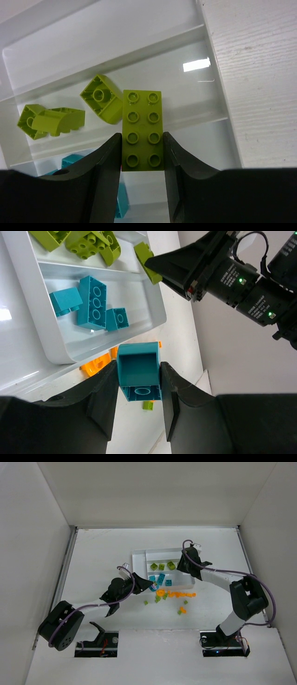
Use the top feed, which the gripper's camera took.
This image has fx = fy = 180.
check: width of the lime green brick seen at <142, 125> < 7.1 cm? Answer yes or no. yes
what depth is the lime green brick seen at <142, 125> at Roughly 5.6 in from the viewpoint.
